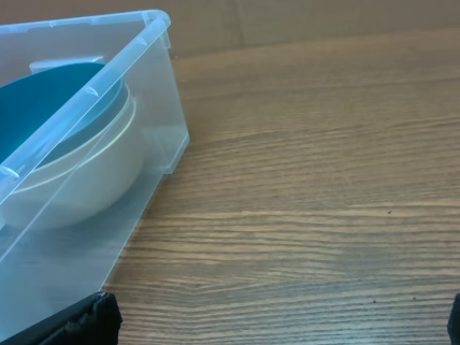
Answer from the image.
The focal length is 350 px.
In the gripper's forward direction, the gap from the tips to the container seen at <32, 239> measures 10.5cm.
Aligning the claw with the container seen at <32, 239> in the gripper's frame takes 15.1cm left and 4.6cm down.
